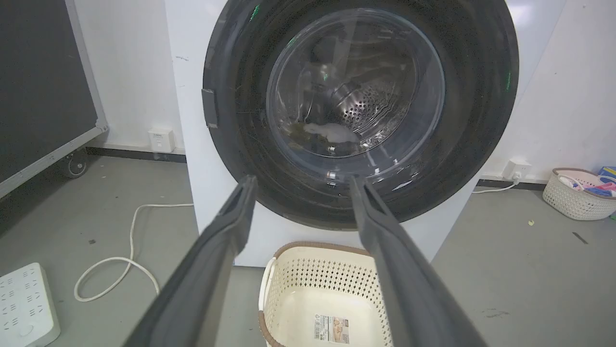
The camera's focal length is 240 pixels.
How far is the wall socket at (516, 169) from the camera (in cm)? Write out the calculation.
True size ≈ 11.8 cm
Edges: (504, 169), (530, 169)
Size in the image = 530 - 504 = 26 px
Distance = focal length · true size / size in the image = 240 · 11.8 / 26 = 108.9 cm
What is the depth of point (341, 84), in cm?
42.7
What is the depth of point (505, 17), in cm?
30.0
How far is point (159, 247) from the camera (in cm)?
70.4
